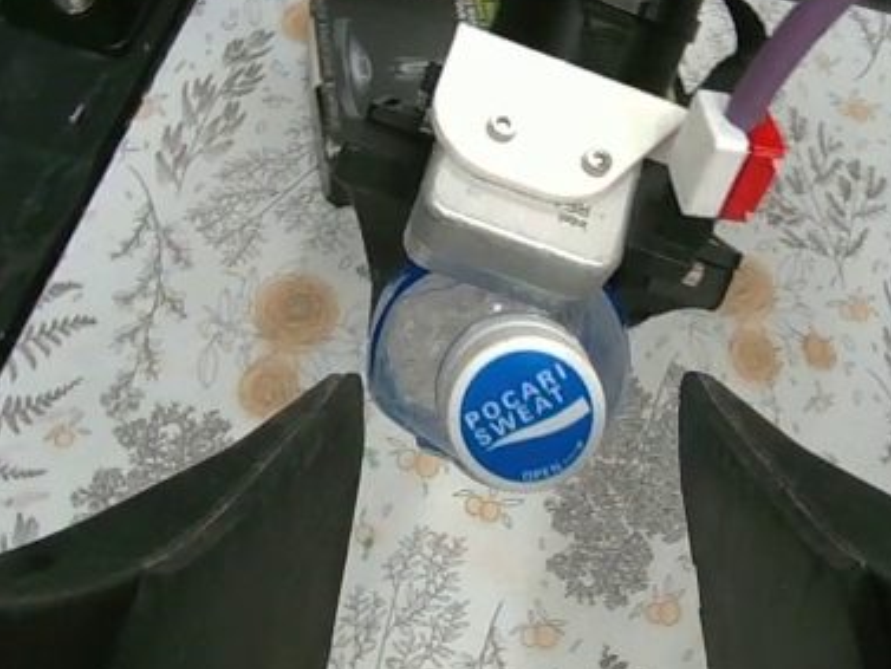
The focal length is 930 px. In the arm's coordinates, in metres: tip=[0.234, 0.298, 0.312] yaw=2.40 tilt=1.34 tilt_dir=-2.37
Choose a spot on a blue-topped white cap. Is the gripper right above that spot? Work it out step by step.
Blue-topped white cap: at (518, 386)
Going straight down, the gripper lands at: (499, 427)
Error right in the picture ≈ 0.003 m
Error up in the picture ≈ 0.007 m
Picture right, in the arm's axes = (cos(yaw), sin(yaw)) = (cos(2.40), sin(2.40)) = (-0.737, 0.675)
Picture up, in the arm's axes = (-sin(yaw), cos(yaw)) = (-0.675, -0.737)
Move = error right · picture right + error up · picture up = 0.003 · (-0.737, 0.675) + 0.007 · (-0.675, -0.737) = (-0.007, -0.003) m
New position = tip + move = (0.234, 0.298) + (-0.007, -0.003) = (0.227, 0.295) m
Distance to move = √((-0.007)² + (-0.003)²) = 0.008 m
Lined up (within 0.02 m)? 0.008 < 0.02, so yes
